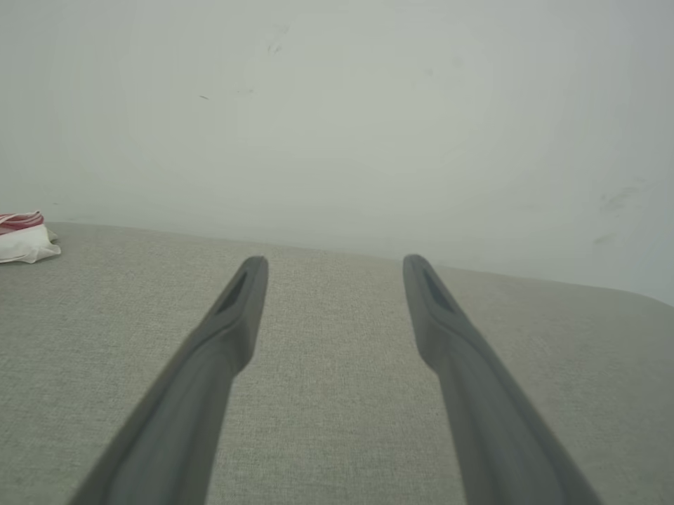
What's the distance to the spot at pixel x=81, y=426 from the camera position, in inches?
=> About 8.7 in.
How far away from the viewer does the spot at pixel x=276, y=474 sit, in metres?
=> 0.217 m or so.
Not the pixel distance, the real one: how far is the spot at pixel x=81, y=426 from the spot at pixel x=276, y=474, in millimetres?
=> Straight line: 128 mm.
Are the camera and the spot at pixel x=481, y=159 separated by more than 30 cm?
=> yep
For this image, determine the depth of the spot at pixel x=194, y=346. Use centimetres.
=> That's 7.5 cm.
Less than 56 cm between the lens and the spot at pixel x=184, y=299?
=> yep
